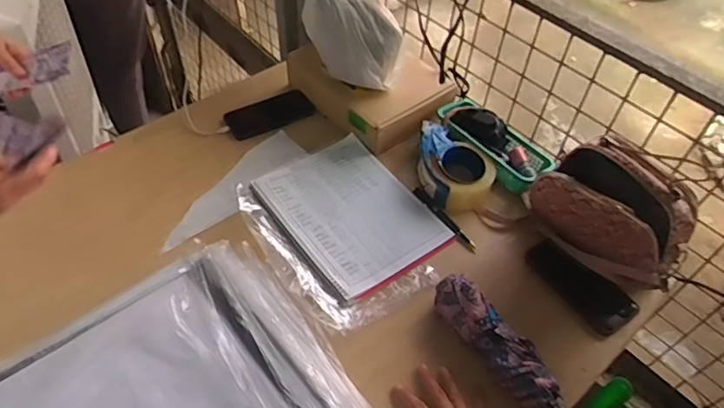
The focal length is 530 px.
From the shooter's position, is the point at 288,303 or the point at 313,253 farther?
the point at 313,253

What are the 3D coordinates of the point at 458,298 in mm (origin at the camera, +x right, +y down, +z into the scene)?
(136, 132, 749)

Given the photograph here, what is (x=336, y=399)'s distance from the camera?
25.16 inches

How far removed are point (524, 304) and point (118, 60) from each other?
160.9 centimetres

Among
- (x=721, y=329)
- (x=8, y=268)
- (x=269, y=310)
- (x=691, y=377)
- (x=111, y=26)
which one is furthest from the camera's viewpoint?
(x=111, y=26)

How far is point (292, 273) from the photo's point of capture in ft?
2.611

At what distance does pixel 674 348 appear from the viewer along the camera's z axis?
103.1 cm

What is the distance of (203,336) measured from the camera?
706mm

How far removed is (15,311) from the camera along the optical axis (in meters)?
0.751

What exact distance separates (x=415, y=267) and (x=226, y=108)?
1.680 feet

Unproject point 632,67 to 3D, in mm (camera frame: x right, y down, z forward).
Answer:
(390, -197, 770)

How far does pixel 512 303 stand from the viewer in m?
0.831

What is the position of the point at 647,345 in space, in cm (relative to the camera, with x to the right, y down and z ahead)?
(58.0, 28.7, 108.4)

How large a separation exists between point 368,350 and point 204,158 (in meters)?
0.471

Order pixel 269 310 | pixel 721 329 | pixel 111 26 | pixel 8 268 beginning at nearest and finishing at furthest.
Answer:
pixel 269 310, pixel 8 268, pixel 721 329, pixel 111 26

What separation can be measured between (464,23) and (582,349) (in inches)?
23.35

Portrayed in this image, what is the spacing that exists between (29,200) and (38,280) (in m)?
0.173

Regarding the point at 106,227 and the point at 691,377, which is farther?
the point at 691,377

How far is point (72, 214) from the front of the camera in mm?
864

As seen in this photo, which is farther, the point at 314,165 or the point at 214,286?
the point at 314,165

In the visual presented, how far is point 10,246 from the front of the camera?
83.1 centimetres

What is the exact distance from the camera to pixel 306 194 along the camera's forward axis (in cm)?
92.0

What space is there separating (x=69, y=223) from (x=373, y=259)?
0.491 metres
